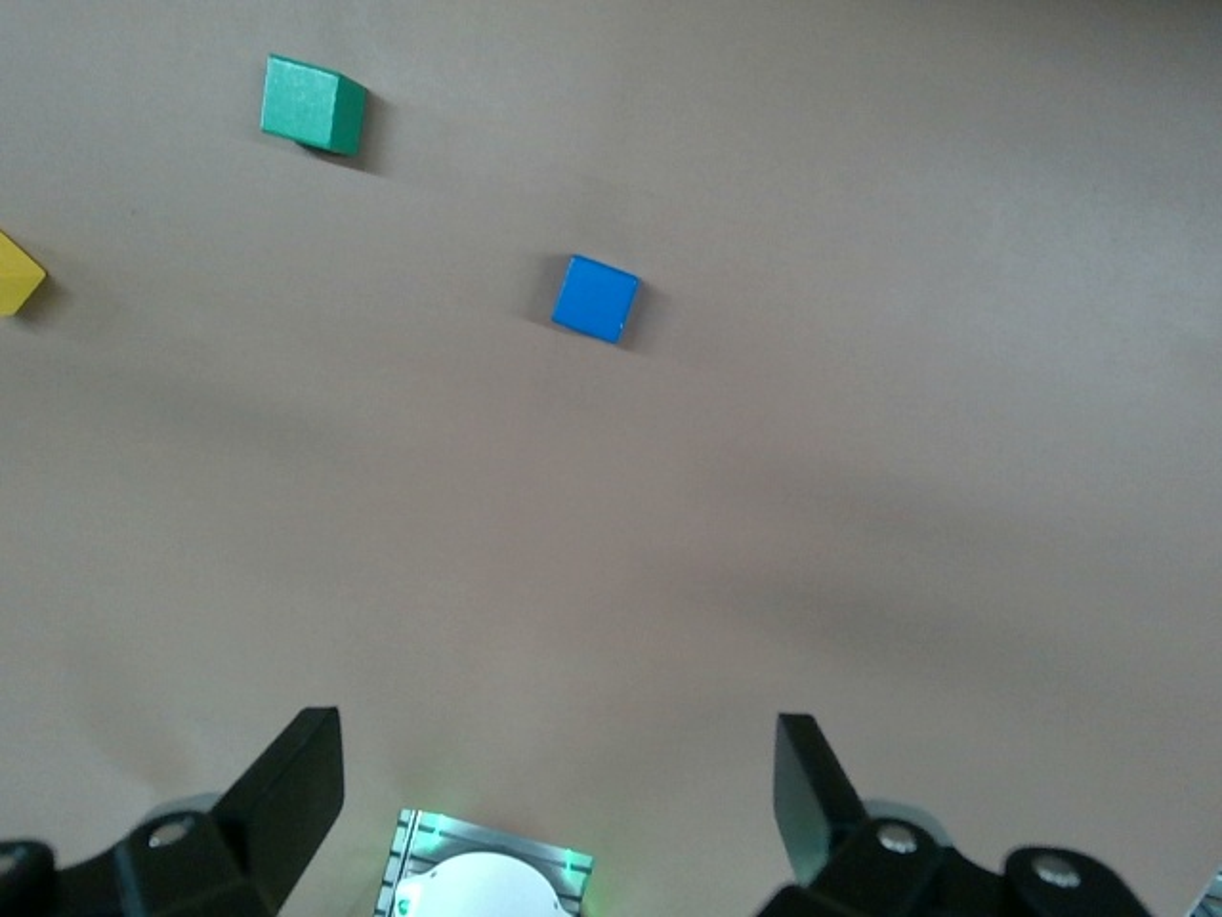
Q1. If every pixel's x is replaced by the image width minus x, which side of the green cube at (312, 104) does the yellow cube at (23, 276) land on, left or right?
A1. right

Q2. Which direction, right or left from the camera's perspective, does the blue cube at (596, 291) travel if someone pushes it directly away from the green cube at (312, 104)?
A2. right

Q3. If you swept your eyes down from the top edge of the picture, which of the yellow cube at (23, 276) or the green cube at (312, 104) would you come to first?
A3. the green cube

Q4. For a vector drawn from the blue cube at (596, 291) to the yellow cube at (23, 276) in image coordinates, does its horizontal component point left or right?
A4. left

